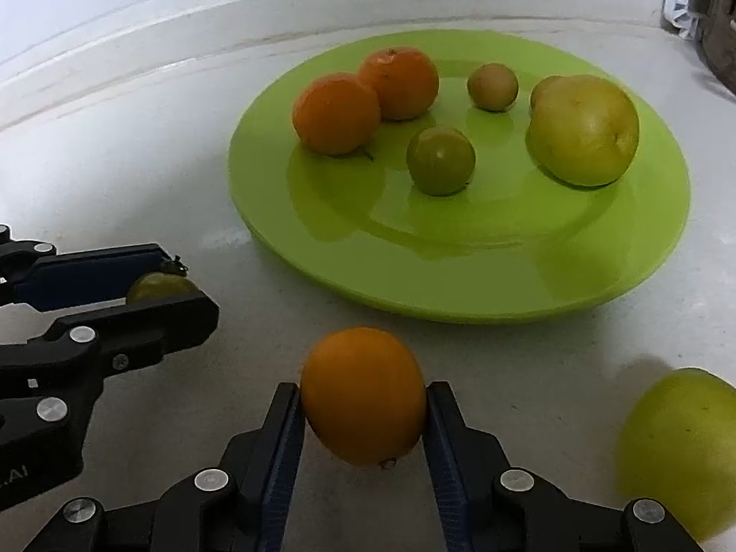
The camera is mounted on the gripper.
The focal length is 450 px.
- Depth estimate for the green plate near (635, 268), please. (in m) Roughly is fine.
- About 0.14 meters from the camera.
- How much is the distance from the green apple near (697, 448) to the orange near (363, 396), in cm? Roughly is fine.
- About 8 centimeters apart.
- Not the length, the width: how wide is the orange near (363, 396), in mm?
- My estimate is 30 millimeters.
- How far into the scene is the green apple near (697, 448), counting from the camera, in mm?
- That's 79 millimeters.
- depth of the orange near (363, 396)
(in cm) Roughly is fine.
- Maybe 10 centimeters.
